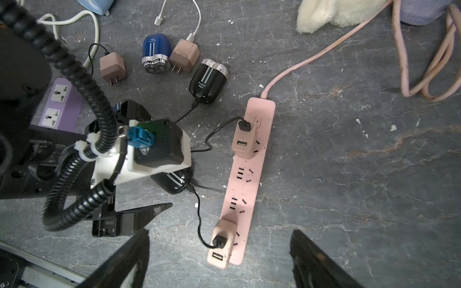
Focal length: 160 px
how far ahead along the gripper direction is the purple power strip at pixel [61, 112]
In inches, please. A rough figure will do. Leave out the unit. 10
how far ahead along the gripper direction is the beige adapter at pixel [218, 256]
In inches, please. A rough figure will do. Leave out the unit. 2
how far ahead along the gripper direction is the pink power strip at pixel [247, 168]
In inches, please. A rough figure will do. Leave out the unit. 5
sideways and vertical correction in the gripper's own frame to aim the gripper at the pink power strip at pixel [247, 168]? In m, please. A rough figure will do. right: 0.04 and down: 0.05
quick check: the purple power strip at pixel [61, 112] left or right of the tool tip left
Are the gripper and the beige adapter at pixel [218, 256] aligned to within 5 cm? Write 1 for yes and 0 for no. 0
